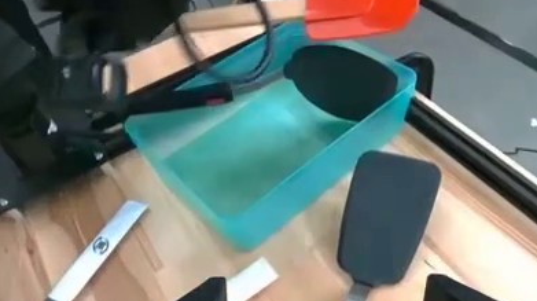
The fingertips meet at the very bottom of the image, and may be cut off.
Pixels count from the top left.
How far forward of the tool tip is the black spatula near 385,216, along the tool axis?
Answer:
approx. 11.0 inches
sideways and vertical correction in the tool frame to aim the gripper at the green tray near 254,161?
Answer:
left: 2.1 inches and down: 2.5 inches
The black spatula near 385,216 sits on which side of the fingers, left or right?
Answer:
right
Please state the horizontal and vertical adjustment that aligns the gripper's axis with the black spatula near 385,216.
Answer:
right: 2.9 inches and down: 3.4 inches
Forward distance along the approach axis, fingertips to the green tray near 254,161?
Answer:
approx. 15.3 inches
